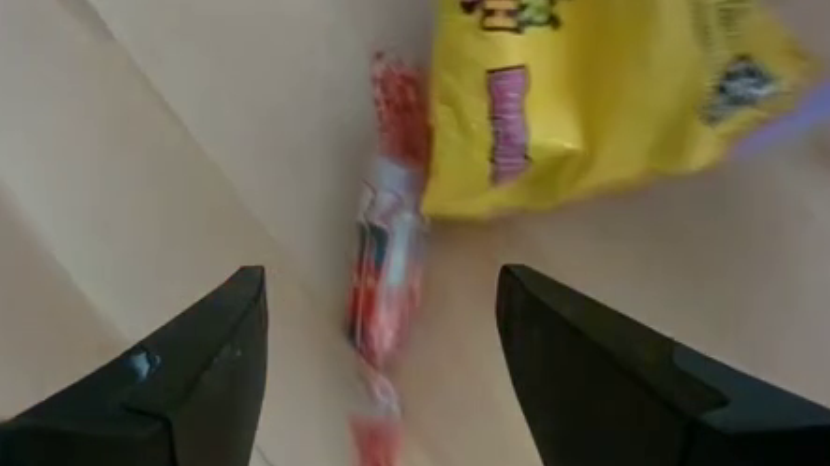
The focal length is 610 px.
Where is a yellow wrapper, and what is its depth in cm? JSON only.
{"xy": [617, 60], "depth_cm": 9.9}
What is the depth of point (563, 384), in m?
0.08
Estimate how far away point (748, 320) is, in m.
0.12
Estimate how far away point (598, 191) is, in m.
0.12
